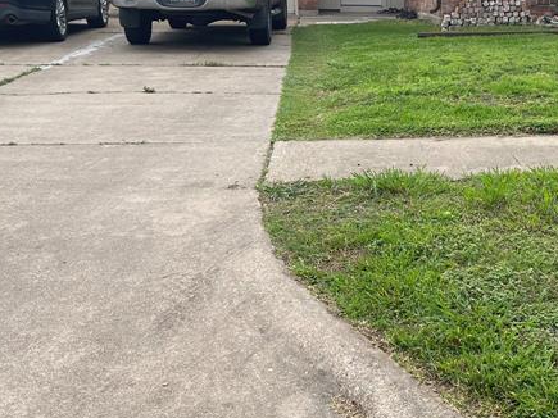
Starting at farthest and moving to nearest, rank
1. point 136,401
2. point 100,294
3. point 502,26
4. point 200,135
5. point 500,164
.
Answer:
point 502,26 > point 200,135 > point 500,164 > point 100,294 > point 136,401

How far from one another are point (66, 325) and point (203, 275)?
2.31ft

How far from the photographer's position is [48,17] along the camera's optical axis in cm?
1476

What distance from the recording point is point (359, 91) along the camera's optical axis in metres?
9.05

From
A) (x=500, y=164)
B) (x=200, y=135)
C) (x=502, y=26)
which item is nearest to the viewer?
(x=500, y=164)

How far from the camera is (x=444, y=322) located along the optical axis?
361 cm

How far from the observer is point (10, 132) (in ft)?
25.8

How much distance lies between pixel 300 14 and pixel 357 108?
13803 millimetres

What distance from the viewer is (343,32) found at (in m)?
16.4

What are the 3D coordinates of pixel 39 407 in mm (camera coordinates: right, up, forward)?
(-817, -686, 3429)

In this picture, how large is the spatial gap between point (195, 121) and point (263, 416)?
5.20m

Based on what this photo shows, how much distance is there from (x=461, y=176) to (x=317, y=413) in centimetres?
287

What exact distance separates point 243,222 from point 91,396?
1908 millimetres

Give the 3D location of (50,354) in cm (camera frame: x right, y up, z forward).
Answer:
(-87, -56, 383)

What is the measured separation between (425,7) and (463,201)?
14.2 meters

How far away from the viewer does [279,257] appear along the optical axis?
183 inches

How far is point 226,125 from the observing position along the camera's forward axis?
8023 millimetres

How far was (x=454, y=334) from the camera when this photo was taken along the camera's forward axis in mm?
3478

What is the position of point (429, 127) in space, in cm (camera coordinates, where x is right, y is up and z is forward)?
(115, 63, 719)

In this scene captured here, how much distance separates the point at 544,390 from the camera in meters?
3.05

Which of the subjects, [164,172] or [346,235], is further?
[164,172]

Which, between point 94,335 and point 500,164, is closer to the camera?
point 94,335

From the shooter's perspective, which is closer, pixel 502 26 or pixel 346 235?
pixel 346 235
